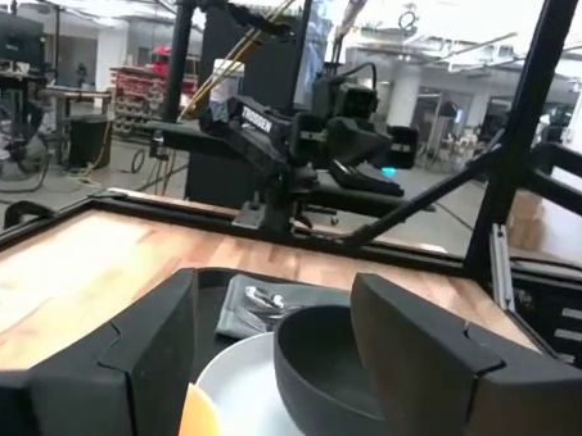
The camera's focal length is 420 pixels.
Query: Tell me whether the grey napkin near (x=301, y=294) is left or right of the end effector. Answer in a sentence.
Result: With respect to the fingers, the grey napkin is located on the right.
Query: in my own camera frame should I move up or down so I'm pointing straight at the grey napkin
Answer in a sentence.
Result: To be aimed dead at the grey napkin, I should move in my camera view down.
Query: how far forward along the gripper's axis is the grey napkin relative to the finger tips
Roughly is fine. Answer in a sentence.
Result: Moving straight along its axis, the tool tip reaches the level of the grey napkin after 35 cm.
